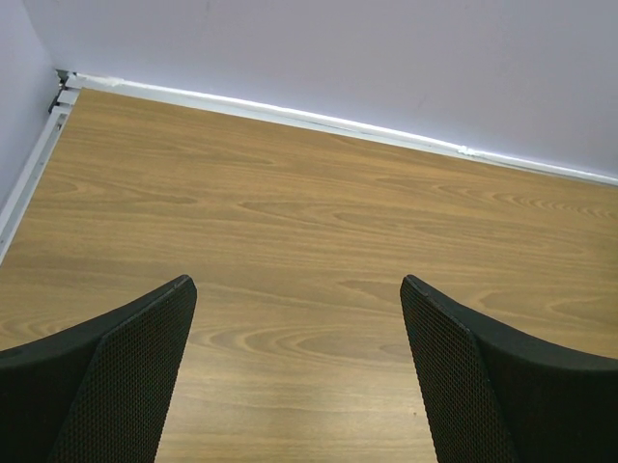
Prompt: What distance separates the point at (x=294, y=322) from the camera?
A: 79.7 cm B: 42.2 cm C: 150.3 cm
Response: B

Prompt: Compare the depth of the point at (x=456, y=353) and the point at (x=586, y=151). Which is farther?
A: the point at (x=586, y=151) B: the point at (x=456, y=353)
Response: A

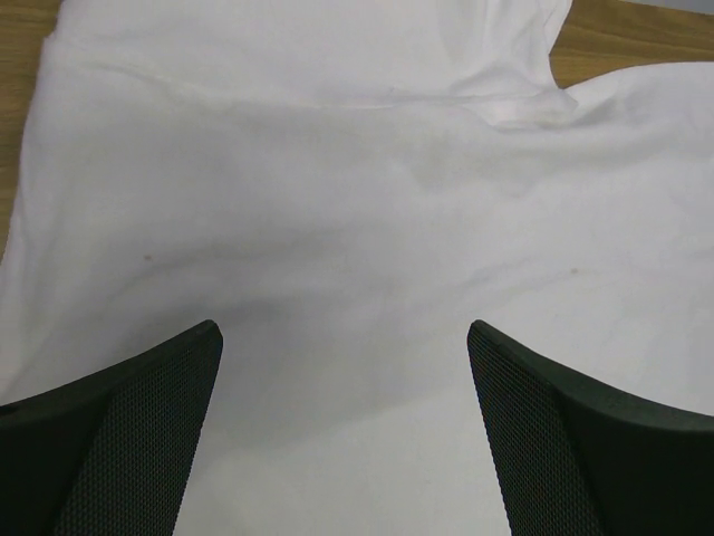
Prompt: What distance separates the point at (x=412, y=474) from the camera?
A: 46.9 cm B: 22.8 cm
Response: B

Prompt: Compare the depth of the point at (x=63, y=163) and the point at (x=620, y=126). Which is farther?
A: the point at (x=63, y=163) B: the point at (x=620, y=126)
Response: B

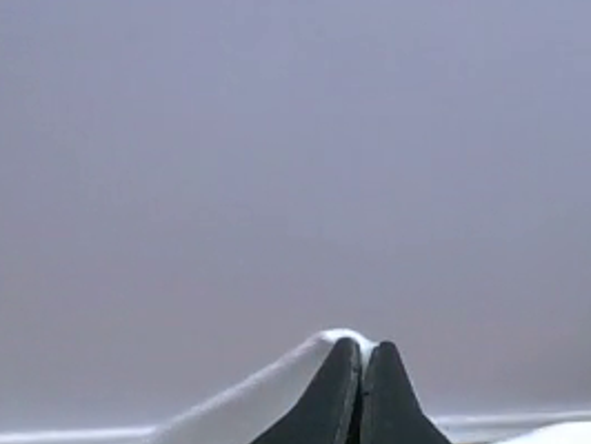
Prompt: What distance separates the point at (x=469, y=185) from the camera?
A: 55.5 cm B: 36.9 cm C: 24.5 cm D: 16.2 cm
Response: A

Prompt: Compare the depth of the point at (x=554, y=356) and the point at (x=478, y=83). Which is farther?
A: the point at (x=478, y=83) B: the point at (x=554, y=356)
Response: B

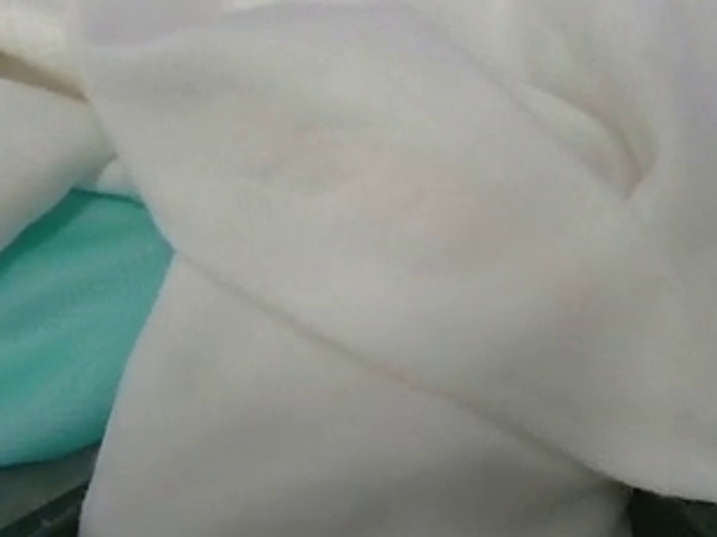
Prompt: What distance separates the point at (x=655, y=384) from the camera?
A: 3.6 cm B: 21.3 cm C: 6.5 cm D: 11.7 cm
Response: D

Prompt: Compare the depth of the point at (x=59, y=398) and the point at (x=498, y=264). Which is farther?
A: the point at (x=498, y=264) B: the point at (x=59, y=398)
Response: B

